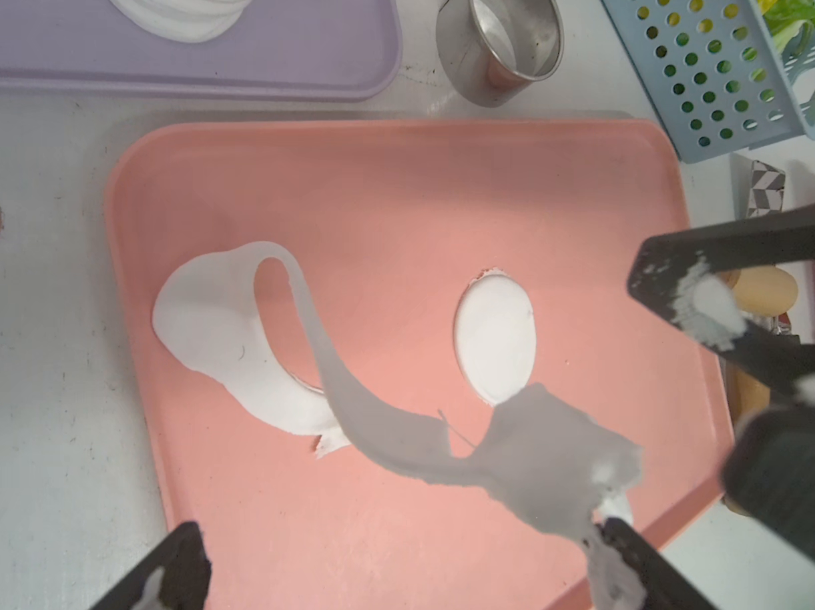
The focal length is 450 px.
Input: Moving the dough the least distance sideways to touch a side border, which border, right or left, would it touch?
[A] left [B] right
Output: A
Input: To guard the dough against a sideways collision with the cut wrapper, on which side of the dough should a bumper go, left or right?
[A] left [B] right
Output: B
Input: After exchanging the two side halves of this picture, would the left half contain the part of the blue basket located at (701, 55)?
[A] yes [B] no
Output: A
Input: If this photo were flipped top-to-bottom, on which side of centre would the blue basket located at (701, 55) be: right or left?
[A] left [B] right
Output: B
